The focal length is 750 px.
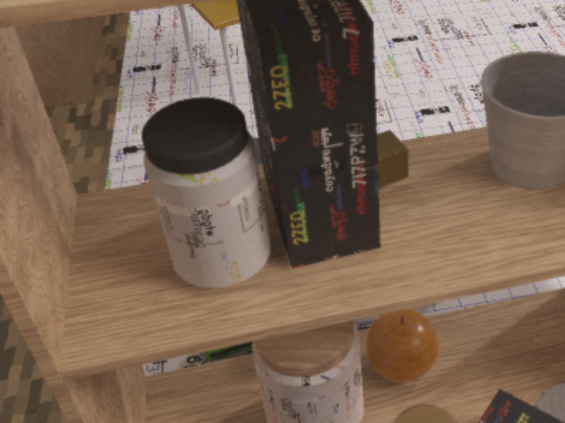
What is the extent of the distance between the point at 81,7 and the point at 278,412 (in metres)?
0.415

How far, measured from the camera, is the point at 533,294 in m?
0.780

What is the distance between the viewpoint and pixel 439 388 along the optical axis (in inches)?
28.10

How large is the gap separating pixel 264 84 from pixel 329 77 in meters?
0.037

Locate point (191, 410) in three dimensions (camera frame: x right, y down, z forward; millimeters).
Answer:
(-82, 185, 733)

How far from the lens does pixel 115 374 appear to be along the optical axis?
0.638 meters

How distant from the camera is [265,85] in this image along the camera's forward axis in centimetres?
42.1

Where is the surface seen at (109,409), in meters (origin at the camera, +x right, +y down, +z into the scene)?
(-0.127, 0.148, 0.599)

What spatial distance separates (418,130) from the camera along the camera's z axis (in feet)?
3.354

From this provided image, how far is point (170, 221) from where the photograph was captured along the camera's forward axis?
0.481 meters

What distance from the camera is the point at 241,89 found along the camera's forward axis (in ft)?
3.738

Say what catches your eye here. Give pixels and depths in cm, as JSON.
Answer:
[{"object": "jar", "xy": [207, 191], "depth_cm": 45.5}, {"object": "cup", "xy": [538, 92], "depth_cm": 57.0}, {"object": "box", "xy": [316, 118], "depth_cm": 44.3}]

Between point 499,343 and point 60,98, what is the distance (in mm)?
2109

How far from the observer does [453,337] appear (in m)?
0.754
